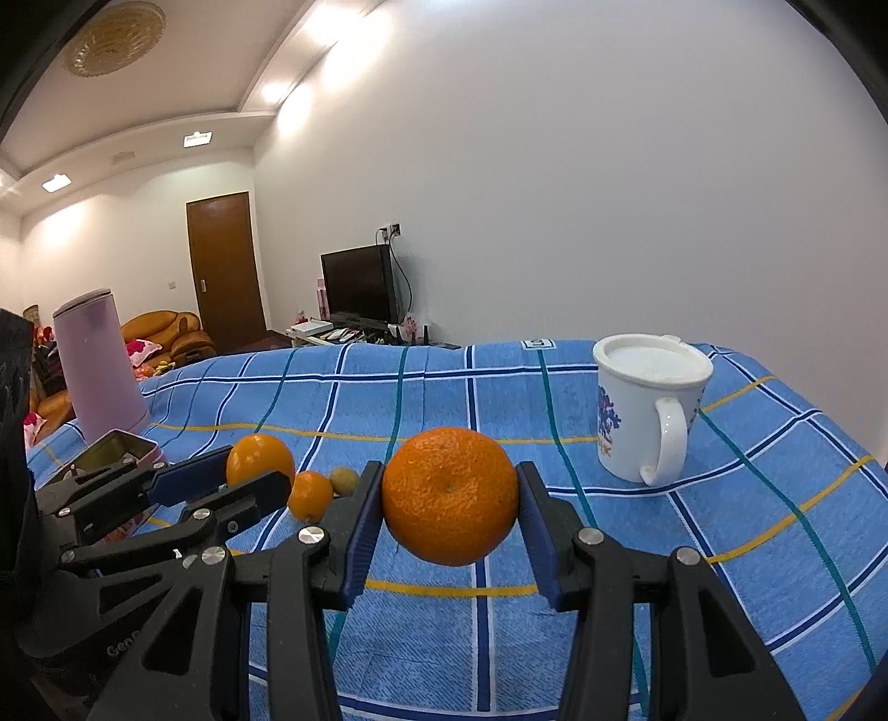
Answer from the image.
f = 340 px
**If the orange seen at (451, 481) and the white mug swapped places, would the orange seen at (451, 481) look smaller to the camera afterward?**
Yes

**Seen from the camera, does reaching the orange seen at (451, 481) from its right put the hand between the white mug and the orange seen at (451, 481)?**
Yes

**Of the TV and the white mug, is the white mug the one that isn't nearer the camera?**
No

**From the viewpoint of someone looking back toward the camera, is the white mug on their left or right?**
Left

